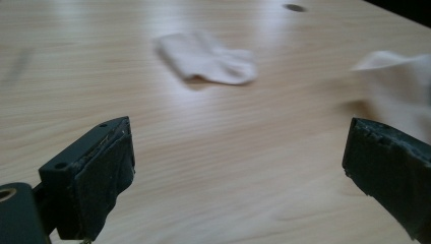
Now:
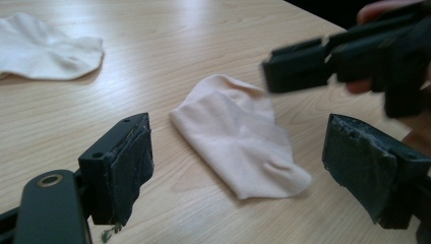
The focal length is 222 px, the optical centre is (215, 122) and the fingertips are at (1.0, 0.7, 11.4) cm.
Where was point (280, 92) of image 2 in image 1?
out of view
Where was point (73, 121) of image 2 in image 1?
[247, 119]
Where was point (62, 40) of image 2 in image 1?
[224, 51]
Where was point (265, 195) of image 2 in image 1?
out of view
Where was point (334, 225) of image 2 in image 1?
out of view
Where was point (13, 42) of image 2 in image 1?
[194, 51]
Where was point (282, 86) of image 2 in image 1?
out of view
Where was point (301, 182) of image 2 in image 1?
out of view
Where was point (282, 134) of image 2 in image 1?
out of view
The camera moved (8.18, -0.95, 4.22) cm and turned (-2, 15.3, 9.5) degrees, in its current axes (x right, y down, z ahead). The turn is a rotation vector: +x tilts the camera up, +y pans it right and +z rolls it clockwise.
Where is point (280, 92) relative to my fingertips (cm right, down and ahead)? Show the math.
Same point in image 1: out of view, so can't triangulate
Estimated depth ≈ 14.0 cm
Right of the camera = (x - centre x) × depth / focal length = (280 - 215) × 14.0 / 222 = 4.1 cm
Down from the camera = (y - centre y) × depth / focal length = (92 - 122) × 14.0 / 222 = -1.9 cm
Offset = (right, down, depth) - fingertips = (4.1, -1.9, 14.0) - (1.0, 0.7, 11.4) = (3.1, -2.6, 2.6) cm
Would the fingertips close on that exact spot? no
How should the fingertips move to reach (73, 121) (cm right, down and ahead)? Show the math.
Same point in image 1: (247, 119)
Lens distortion: small
Corrected for the turn = (247, 119) rotated by (2, -15.3, -9.5) degrees = (186, 111)
Shift in x = 186 - 73 = 113 px
Pixels from centre = 186 - 215 = -29 px
Depth = (focal length × move right - pixels from centre × move ahead) / shift = (222 × 8.18 - (-29) × 4.22) / 113 = (1815.96 - (-122.38)) / 113 = 1938.34 / 113 = 17.2 cm
Right of the camera = (x - centre x) × depth / focal length = (73 - 215) × 17.2 / 222 = -11.0 cm
Down from the camera = (y - centre y) × depth / focal length = (121 - 122) × 17.2 / 222 = -0.1 cm
Offset = (right, down, depth) - fingertips = (-11.0, -0.1, 17.2) - (1.0, 0.7, 11.4) = (-12.0, -0.8, 5.8) cm
Would the fingertips close on that exact spot? no
